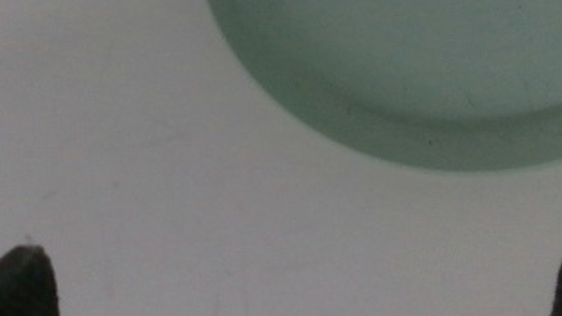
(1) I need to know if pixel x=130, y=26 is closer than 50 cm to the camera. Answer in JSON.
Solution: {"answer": true}
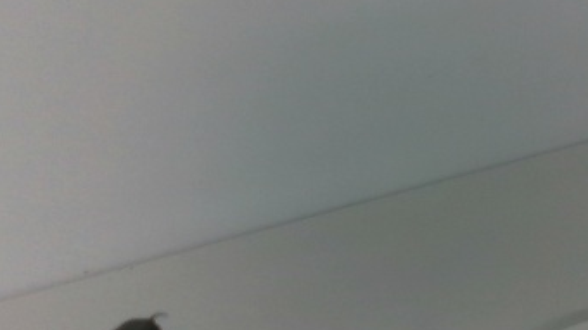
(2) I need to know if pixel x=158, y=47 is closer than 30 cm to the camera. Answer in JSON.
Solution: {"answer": false}
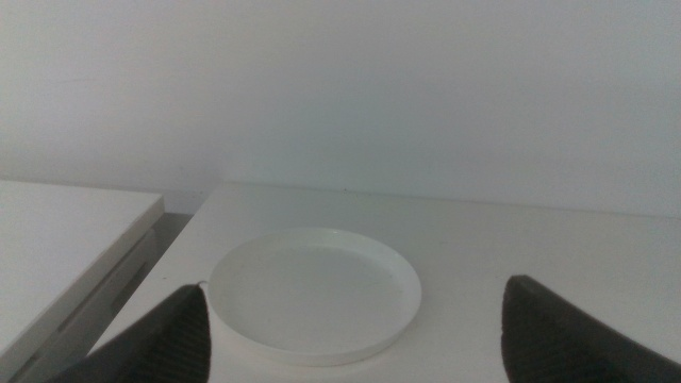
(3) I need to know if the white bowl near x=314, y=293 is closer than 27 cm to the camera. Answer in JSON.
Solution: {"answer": false}
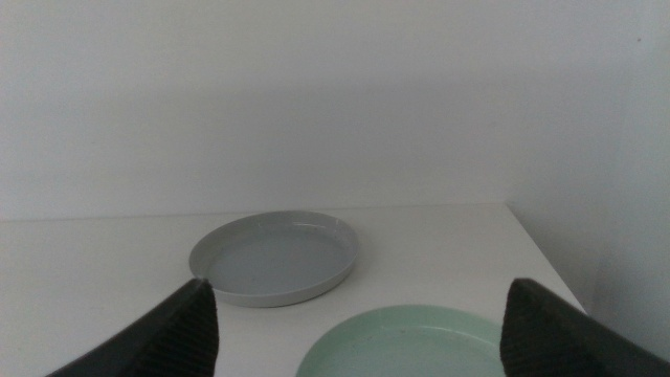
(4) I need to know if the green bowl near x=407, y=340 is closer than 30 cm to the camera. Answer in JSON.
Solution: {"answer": false}
